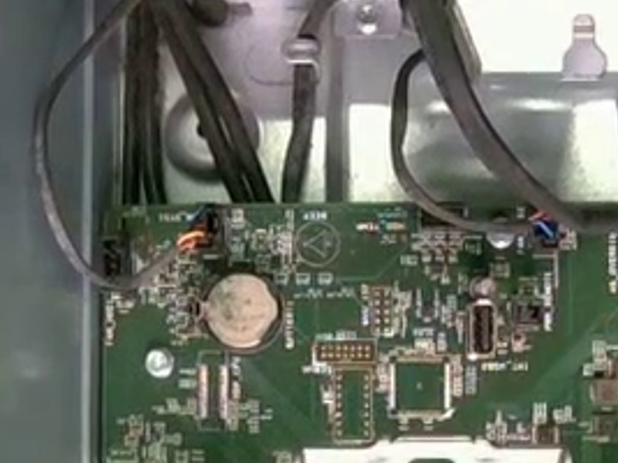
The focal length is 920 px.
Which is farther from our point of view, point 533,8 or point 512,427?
point 512,427

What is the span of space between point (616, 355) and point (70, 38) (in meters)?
0.17

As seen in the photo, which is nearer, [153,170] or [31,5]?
[31,5]

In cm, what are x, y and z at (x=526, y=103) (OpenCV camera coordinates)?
(6.3, -3.7, 26.9)

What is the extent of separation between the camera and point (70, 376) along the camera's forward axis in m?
0.24

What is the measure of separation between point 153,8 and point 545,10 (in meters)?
0.14

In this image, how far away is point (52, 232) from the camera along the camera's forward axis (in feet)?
0.77

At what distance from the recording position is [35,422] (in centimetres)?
22.0

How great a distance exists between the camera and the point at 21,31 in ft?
0.73

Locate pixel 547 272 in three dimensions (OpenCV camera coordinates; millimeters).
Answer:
(66, 11, 248)

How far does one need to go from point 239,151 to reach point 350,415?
0.08 metres

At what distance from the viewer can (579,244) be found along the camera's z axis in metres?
0.25

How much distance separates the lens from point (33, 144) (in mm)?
227

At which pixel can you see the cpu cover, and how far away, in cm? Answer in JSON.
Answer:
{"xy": [438, 459], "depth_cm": 24.3}

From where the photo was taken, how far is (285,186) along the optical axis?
0.27m

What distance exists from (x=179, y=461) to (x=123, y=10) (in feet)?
0.40

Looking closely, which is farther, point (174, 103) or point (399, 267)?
point (174, 103)

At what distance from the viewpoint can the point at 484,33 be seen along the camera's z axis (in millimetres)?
176
